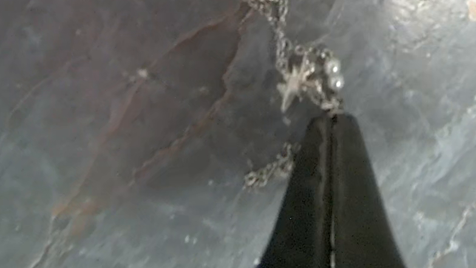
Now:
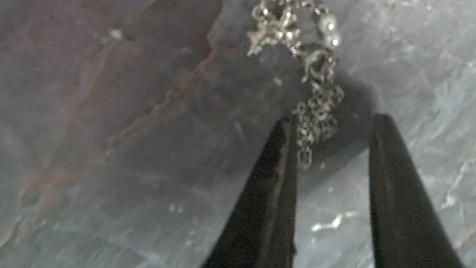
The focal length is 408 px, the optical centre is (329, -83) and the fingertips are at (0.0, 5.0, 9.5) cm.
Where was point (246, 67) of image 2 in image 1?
[257, 107]
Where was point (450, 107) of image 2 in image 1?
[451, 152]
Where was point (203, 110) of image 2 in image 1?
[217, 146]
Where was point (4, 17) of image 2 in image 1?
[48, 56]
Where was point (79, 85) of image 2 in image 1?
[108, 119]
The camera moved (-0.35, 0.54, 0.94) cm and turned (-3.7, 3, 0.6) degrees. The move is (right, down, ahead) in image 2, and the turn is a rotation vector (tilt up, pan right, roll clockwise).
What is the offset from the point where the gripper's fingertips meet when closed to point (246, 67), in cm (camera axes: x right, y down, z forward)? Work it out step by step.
Match in image 1: (257, 107)
Lens distortion: small, but non-square pixels can throw off triangulation
Estimated depth ≈ 8.9 cm
Right of the camera ≈ -1.8 cm
Down from the camera ≈ 3.1 cm
Offset = (right, down, depth) - fingertips = (-1.8, 3.1, 8.9) - (0.0, 5.0, 9.5) = (-1.8, -1.9, -0.6) cm
If I closed now, would that point be between the fingertips? no
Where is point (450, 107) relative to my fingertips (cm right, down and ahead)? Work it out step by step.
Match in image 1: (451, 152)
Lens distortion: small
Without the rotation = (451, 152) rotated by (3.7, -3, -0.6) degrees = (427, 114)
Parallax in x = 427 - 450 = -23 px
Pixels from centre = 427 - 329 = 98 px
Depth = (focal length · move right - pixels from centre · move ahead) / parallax = (408 · (-0.35) - 98 · 0.94) / (-23) = (-142.8 - 92.12) / (-23) = -234.92 / (-23) = 10.2 cm
Right of the camera ≈ 3.0 cm
Down from the camera ≈ 4.5 cm
Offset = (right, down, depth) - fingertips = (3.0, 4.5, 10.2) - (0.0, 5.0, 9.5) = (3.0, -0.5, 0.7) cm
If I closed now, would that point be between the fingertips? maybe
